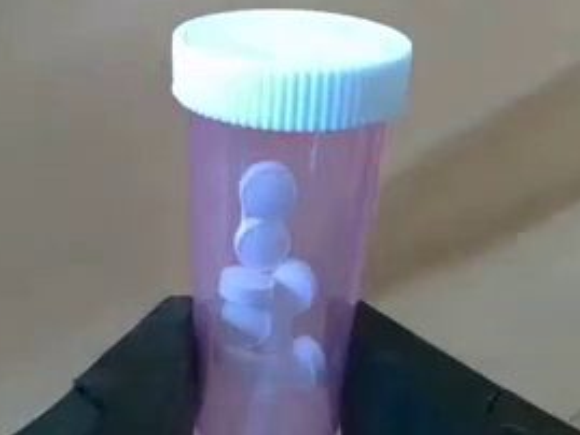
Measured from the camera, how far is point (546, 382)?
0.18 metres

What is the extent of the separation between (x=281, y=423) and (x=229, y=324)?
1.6 cm

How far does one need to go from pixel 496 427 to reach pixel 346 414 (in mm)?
31

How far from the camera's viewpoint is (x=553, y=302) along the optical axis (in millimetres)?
173

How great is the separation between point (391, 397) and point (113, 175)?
6.7 cm

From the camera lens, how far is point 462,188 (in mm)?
154

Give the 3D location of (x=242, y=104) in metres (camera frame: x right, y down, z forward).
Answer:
(-0.005, -0.012, 0.076)

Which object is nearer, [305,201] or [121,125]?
[305,201]

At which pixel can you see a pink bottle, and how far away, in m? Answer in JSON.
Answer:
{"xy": [285, 240], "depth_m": 0.084}

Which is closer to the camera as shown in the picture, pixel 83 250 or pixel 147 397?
pixel 147 397

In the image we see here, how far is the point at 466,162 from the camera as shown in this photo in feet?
0.50

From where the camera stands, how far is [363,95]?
0.08m

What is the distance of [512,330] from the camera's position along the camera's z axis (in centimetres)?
17.1

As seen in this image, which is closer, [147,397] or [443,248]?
[147,397]

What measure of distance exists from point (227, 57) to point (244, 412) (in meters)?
0.05

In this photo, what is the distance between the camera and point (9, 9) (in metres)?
0.11

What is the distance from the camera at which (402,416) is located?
3.11 inches

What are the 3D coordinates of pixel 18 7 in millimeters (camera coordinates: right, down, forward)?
(-45, -35, 110)
